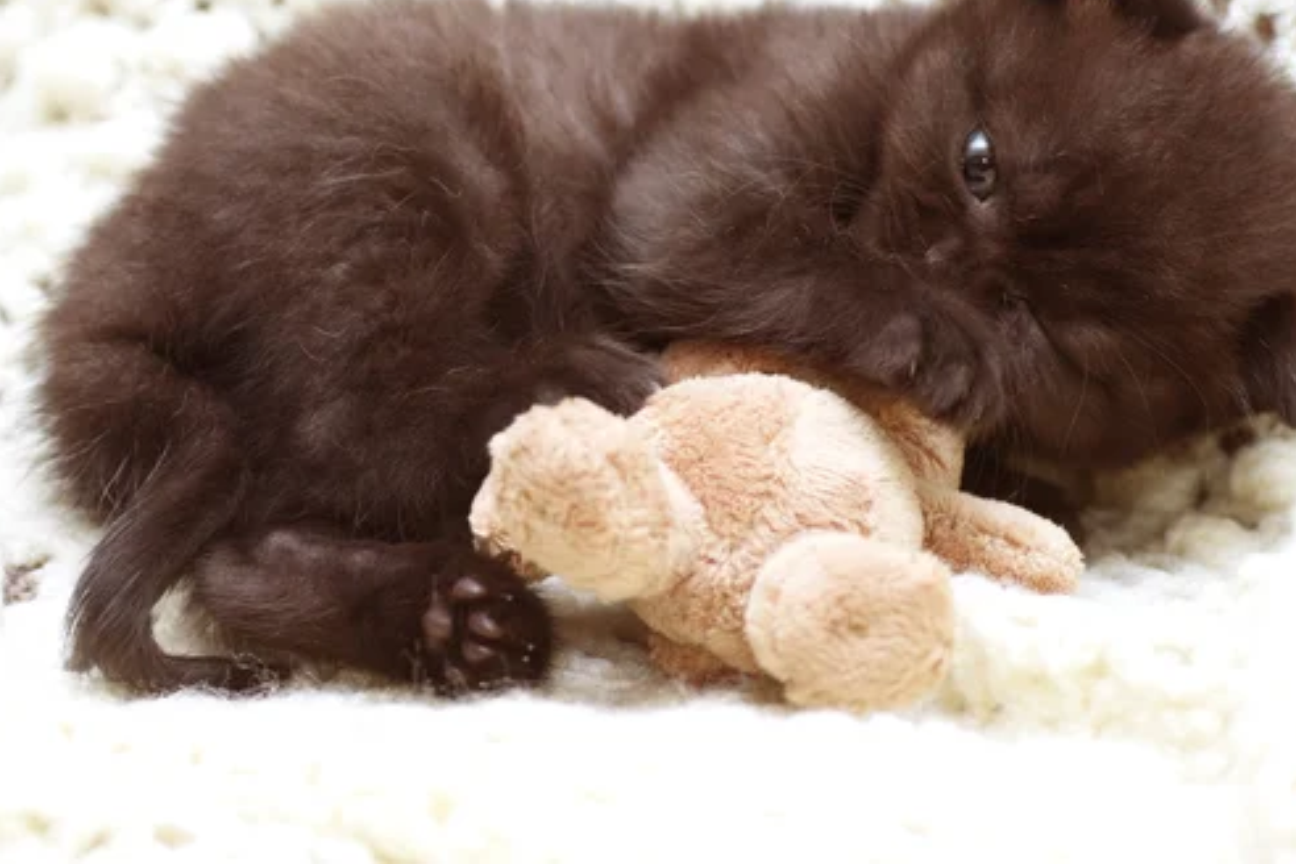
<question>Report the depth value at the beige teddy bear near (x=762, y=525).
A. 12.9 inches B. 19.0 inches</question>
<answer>A.</answer>
